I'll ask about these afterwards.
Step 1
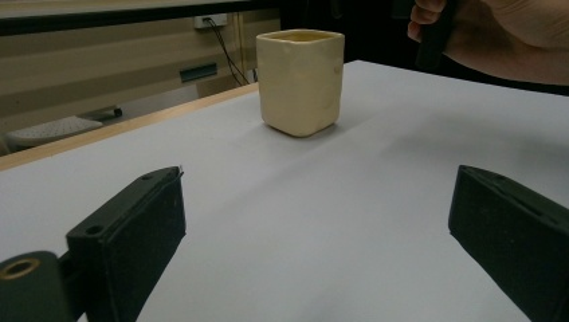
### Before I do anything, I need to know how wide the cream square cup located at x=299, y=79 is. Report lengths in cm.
9.8 centimeters.

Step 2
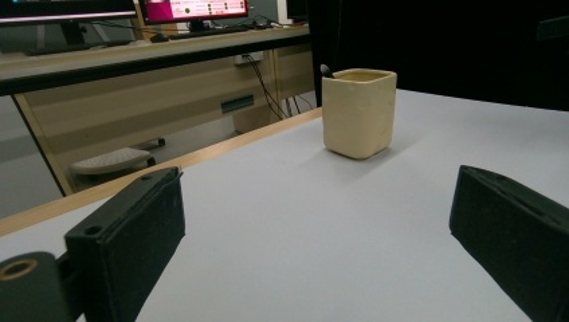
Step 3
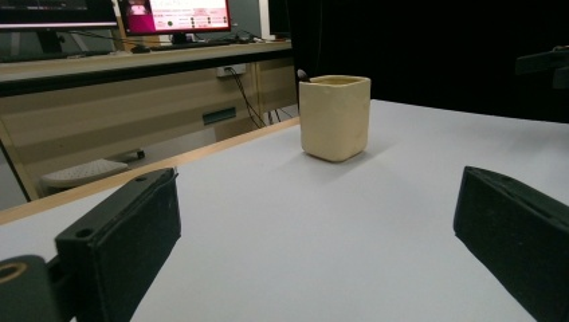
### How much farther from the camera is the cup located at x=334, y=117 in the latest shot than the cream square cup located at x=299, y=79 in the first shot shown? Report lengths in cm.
7.6 centimeters.

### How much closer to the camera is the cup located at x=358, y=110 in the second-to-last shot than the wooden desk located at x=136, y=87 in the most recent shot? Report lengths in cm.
93.8 centimeters.

